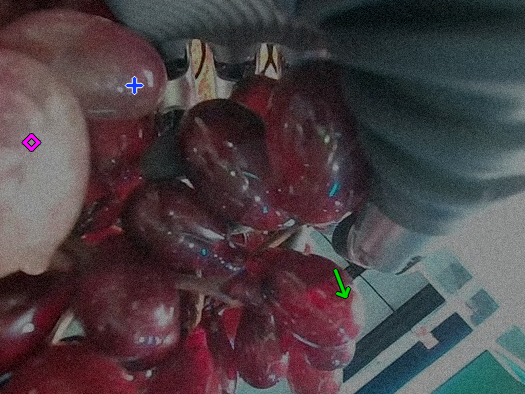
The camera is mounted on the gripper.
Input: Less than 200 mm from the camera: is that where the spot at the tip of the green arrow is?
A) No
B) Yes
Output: B
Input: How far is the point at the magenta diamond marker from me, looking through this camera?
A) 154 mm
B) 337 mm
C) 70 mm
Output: C
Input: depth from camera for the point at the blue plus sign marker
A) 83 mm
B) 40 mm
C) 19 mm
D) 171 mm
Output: A
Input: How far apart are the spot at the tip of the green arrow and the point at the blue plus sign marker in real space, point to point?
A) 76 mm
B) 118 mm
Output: A
